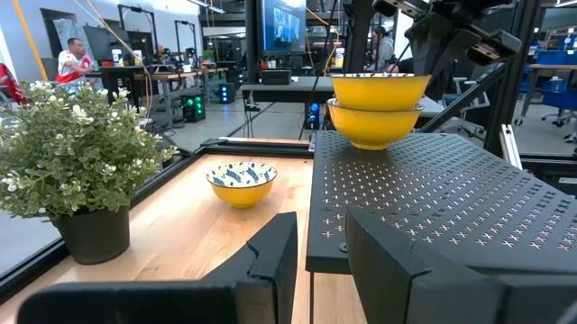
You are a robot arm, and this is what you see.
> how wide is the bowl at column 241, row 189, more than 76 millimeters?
Yes
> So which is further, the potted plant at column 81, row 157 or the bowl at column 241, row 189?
Comparing how far the potted plant at column 81, row 157 and the bowl at column 241, row 189 are from the camera, the farther is the bowl.
